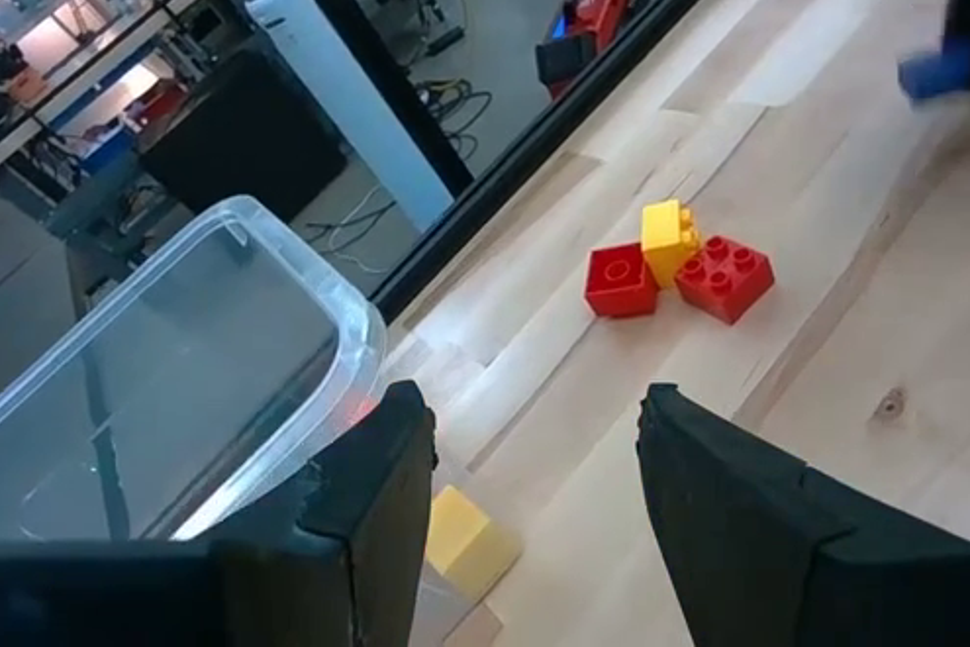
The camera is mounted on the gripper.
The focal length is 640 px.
What translation, sideways and vertical only, points the jaws at the small yellow block near 471,546 in mm?
=> 14 mm left, 133 mm down
After going 70 mm forward, am I still short of the small yellow block near 471,546? Reply YES or NO.
=> YES
Tell me how far the end effector's fingertips are from the small red cube near 620,293. Use mm.
=> 220 mm
